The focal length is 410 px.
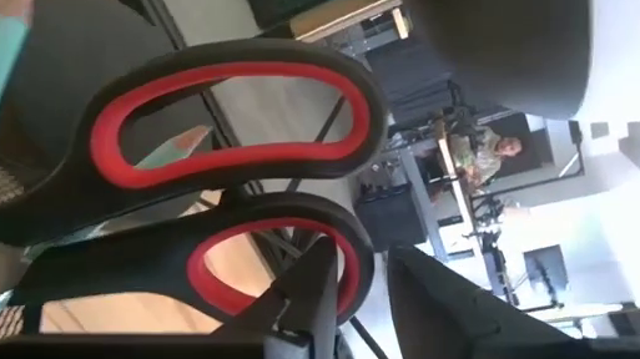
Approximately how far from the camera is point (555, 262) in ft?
11.821

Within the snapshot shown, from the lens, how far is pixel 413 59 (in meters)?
3.430

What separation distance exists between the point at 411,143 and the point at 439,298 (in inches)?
138.58

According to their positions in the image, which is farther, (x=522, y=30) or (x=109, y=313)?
(x=109, y=313)

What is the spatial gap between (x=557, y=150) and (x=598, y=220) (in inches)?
31.01

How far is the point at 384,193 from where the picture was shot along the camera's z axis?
3.377 metres

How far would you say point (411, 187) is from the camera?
332.2 cm

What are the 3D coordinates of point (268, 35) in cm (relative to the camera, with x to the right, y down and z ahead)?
(-2.7, -7.7, 21.8)

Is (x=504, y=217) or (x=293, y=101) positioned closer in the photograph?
(x=293, y=101)

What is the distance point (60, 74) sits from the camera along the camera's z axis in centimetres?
21.9

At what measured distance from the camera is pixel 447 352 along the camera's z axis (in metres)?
0.067

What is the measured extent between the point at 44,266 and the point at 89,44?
17.7cm

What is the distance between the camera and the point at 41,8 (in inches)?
8.63

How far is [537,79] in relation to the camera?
0.515 feet

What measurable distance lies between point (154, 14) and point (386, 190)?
10.707 feet

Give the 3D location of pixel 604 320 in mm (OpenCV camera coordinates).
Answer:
(2802, 1394, 3892)

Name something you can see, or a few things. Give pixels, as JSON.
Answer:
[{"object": "red-handled scissors", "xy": [223, 119]}]

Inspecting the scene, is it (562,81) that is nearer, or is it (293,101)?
(562,81)
